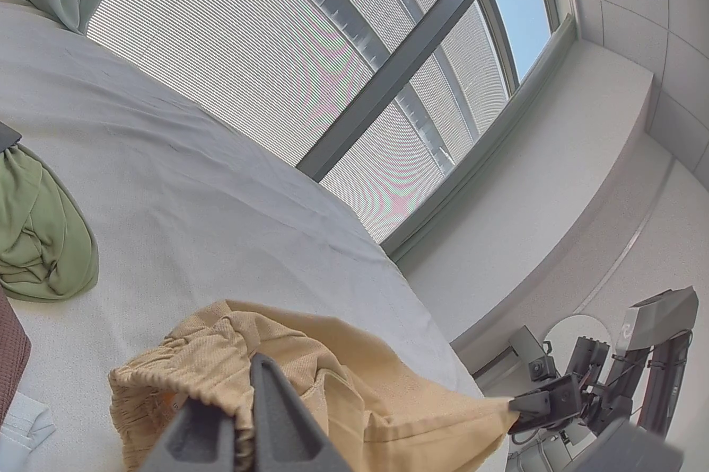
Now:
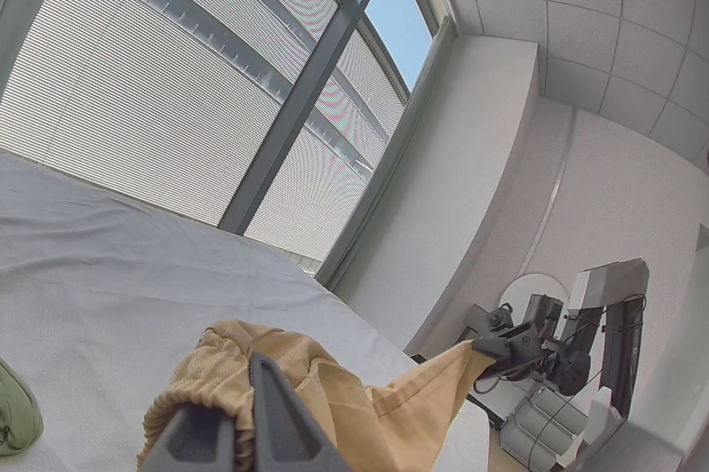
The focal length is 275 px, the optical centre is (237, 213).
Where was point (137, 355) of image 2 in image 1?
[215, 242]
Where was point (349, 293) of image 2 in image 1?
[406, 274]
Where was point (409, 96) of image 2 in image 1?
[517, 88]
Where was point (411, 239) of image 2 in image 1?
[484, 236]
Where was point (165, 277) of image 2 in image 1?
[248, 187]
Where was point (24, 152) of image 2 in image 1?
[118, 50]
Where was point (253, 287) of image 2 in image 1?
[327, 228]
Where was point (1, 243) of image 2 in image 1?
[91, 106]
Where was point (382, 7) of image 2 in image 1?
out of view
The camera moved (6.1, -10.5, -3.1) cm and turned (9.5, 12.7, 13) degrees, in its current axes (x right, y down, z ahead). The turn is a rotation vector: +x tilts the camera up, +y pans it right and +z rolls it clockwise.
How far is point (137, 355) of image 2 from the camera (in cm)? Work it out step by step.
Same point in image 1: (215, 242)
Lens distortion: too large to triangulate
Depth by eye ≈ 38.6 cm
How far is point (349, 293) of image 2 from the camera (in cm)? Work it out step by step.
Same point in image 1: (406, 274)
Lens distortion: too large to triangulate
Depth by eye ≈ 207.0 cm
